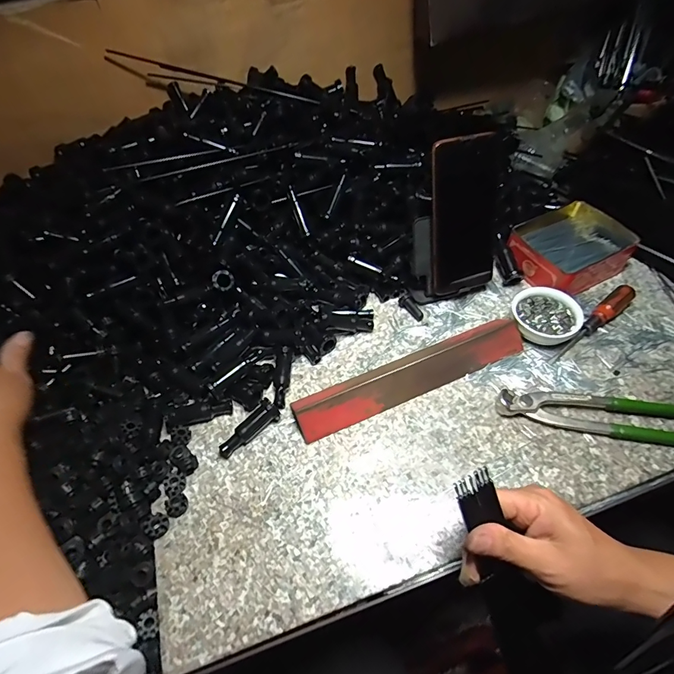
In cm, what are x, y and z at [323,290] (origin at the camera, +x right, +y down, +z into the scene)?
(-1.7, -5.7, 50.7)

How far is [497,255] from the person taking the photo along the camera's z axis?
0.53 meters

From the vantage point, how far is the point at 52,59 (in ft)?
1.59

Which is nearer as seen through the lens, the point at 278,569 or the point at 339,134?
the point at 278,569

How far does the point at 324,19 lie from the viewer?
54.6 cm

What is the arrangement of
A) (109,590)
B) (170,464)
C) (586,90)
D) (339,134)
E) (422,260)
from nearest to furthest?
(109,590)
(170,464)
(422,260)
(339,134)
(586,90)

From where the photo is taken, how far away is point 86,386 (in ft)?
1.41

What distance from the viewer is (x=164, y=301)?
477 mm

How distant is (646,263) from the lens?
537 millimetres

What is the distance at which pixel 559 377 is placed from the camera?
44.1cm

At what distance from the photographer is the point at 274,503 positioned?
0.38 meters

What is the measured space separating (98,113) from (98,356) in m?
0.34

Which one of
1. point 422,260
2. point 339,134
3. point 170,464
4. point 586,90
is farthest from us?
point 586,90

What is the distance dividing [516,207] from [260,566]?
20.67 inches

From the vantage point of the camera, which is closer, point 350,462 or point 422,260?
point 350,462

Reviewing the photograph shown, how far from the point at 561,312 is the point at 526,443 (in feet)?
0.55

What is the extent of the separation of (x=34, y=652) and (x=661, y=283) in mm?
672

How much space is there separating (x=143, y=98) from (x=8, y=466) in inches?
19.00

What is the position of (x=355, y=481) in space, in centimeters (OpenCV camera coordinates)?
(1.7, 13.4, 38.5)

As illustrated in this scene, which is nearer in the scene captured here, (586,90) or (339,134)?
(339,134)

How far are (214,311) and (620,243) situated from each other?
1.657 ft

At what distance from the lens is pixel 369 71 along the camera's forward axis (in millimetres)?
618

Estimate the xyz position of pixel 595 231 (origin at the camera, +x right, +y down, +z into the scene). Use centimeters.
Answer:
(33.7, -13.8, 53.8)
